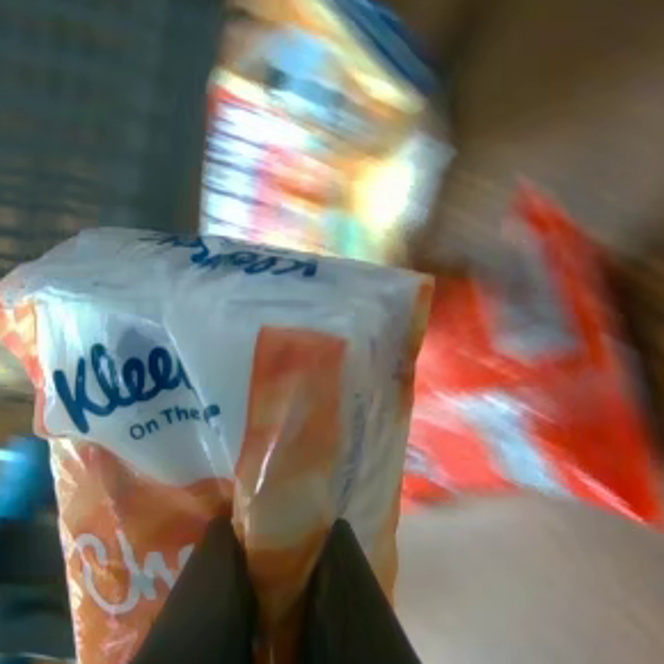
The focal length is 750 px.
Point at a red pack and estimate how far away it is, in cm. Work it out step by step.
Position in the image: (527, 401)
Opposite edges: (535, 489), (561, 210)
Size in pixels = sqrt((561 - 535)**2 + (489 - 210)**2) = 280 px
Real size ~ 9.4 cm
Distance = focal length * real size / size in pixels = 750 * 9.4 / 280 = 25.2 cm
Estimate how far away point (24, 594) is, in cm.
50.0
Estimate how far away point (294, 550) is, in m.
0.085
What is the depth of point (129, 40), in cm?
60.5
